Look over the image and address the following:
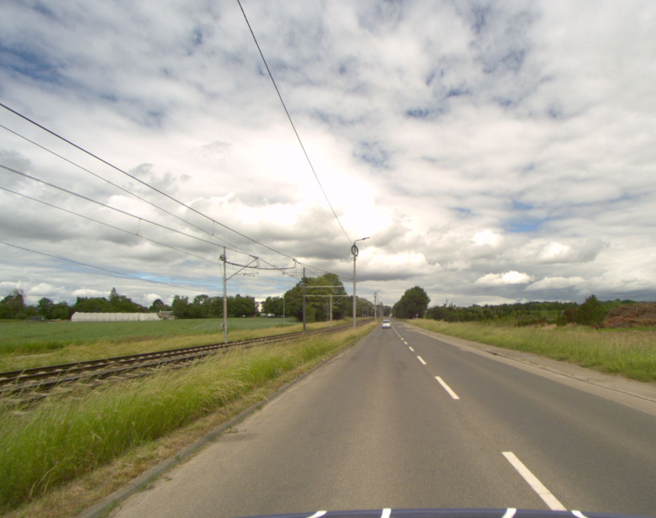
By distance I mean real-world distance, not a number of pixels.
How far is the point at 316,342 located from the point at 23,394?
8431 millimetres

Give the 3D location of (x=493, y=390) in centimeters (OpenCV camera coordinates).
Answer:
(395, 308, 793)

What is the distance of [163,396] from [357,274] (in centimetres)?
2858

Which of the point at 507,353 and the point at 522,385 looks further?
the point at 507,353

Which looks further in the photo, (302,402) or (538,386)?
(538,386)

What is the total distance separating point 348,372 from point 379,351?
7.77 metres

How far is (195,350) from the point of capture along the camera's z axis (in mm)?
24091

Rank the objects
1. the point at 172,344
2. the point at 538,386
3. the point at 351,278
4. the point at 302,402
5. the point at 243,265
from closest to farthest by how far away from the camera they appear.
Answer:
the point at 302,402 → the point at 538,386 → the point at 172,344 → the point at 351,278 → the point at 243,265

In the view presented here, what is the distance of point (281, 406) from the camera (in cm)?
740

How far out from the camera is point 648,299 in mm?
58036

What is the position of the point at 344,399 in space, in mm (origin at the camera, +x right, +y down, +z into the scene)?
(357, 3062, 7803)

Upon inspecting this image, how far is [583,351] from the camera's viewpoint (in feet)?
38.7

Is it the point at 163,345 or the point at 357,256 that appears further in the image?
the point at 357,256

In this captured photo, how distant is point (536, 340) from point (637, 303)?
60793mm

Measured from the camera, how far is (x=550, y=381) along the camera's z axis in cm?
889

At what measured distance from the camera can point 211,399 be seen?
5396 mm

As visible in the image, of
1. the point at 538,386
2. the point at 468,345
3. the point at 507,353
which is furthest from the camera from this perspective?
the point at 468,345

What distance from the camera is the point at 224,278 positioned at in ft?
115

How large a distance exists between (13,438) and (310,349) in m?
10.9

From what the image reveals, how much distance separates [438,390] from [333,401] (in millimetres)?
2565

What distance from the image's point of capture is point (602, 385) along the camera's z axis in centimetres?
807

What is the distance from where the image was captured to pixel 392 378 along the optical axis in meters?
10.3

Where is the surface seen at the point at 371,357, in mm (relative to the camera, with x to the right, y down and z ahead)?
(2063, 4530, 16659)
